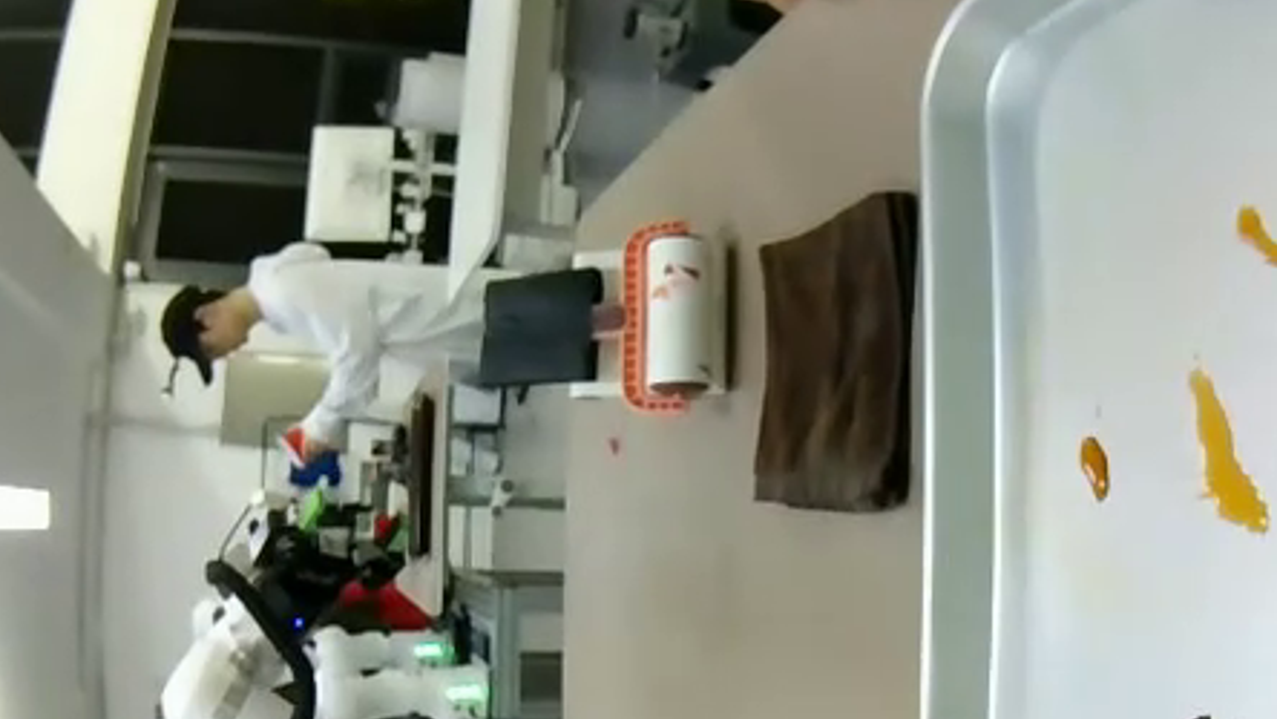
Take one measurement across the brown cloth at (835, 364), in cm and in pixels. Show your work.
True span: about 15.8 cm
Endpoints: (834, 510), (838, 217)
Apparent span = sqrt((838 - 834)^2 + (510 - 217)^2) = 293 px
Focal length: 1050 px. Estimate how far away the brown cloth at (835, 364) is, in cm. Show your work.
Depth = focal length * true span / apparent span = 1050 * 15.8 / 293 = 56.6 cm
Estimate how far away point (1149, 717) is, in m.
0.334
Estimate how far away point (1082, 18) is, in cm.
37.3
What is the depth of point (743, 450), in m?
0.682
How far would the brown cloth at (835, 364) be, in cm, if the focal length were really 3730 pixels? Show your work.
Depth = focal length * true span / apparent span = 3730 * 15.8 / 293 = 201.1 cm
